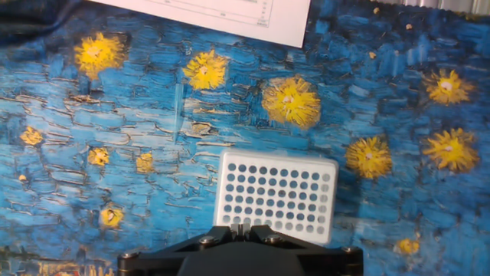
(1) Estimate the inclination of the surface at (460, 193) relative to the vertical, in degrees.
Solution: 90°.
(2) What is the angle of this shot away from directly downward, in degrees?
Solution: 3°.
